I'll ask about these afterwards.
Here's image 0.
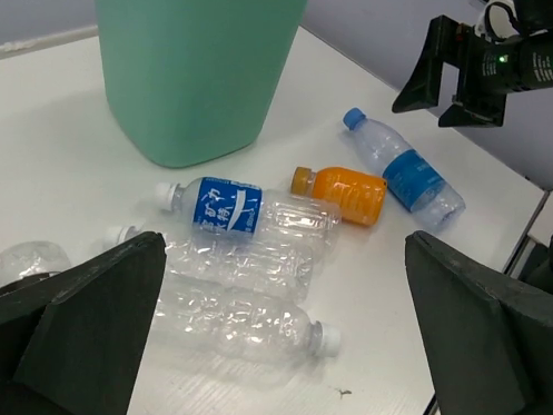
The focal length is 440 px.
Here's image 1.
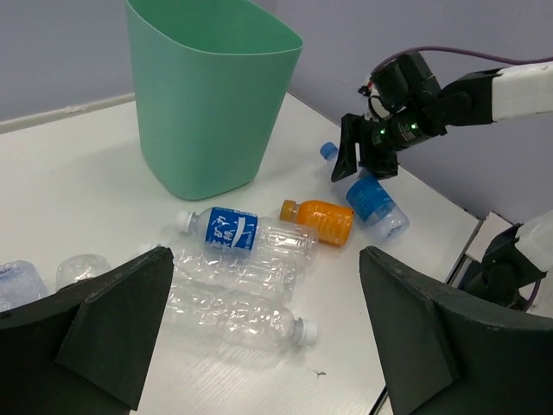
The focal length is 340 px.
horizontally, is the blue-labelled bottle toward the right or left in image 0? right
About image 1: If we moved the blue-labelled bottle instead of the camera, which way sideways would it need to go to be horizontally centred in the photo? left
